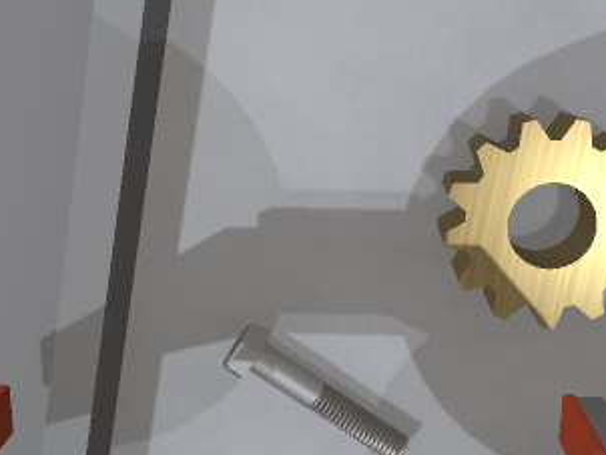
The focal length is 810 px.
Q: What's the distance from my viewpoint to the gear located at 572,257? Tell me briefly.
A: Maybe 136 mm.
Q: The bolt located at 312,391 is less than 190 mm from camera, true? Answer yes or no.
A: Yes.
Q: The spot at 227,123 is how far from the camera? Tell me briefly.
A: 144 mm.
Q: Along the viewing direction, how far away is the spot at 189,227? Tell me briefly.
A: 150 mm or so.
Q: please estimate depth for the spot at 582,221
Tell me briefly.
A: It's about 141 mm away.
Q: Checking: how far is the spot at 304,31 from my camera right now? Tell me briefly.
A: Somewhere near 139 mm.
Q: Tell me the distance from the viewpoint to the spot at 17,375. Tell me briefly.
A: 156 mm from the camera.
